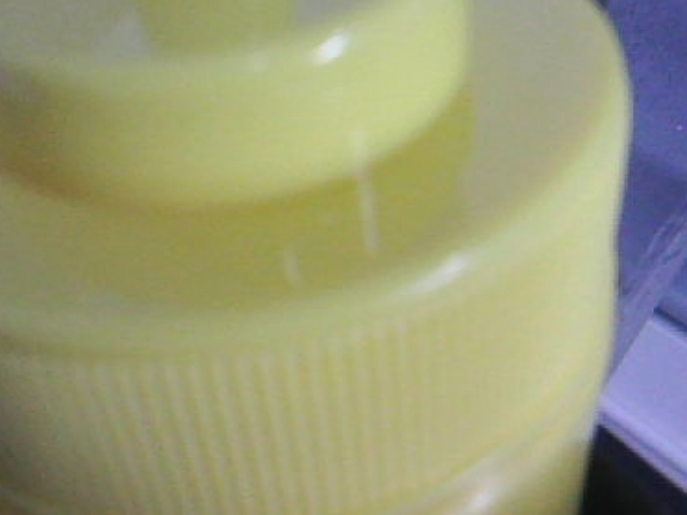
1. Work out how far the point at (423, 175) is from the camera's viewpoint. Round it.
about 7 centimetres
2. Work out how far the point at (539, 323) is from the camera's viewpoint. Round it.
about 7 centimetres
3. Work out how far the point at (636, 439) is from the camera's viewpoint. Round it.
about 103 centimetres
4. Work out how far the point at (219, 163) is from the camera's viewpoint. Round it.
about 6 centimetres
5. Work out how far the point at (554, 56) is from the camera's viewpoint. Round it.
about 18 centimetres
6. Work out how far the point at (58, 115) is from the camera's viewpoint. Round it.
about 6 centimetres
